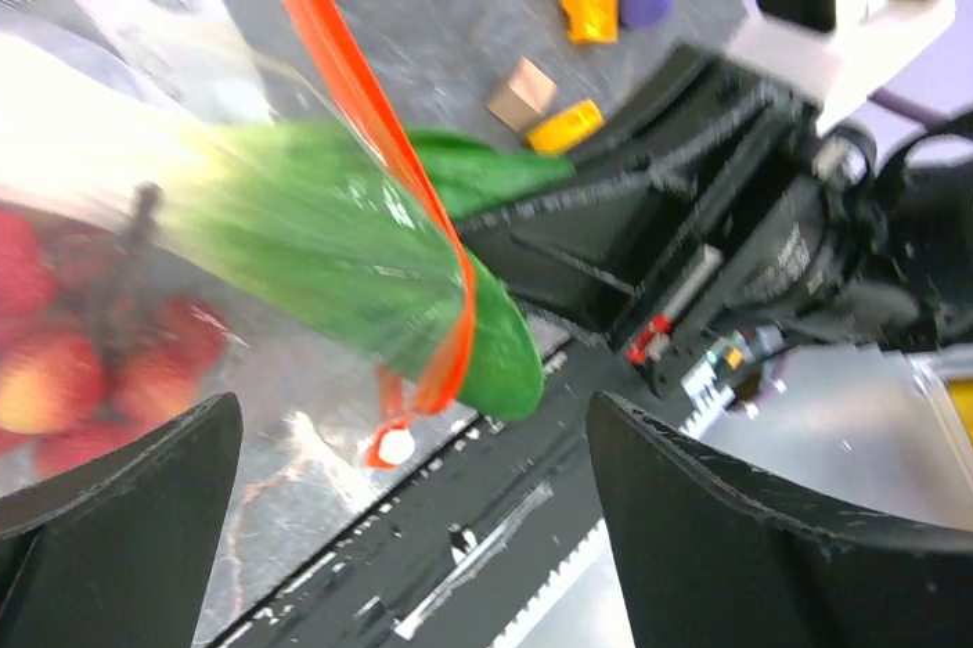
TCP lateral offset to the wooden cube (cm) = right 7.2
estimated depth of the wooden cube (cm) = 40.7
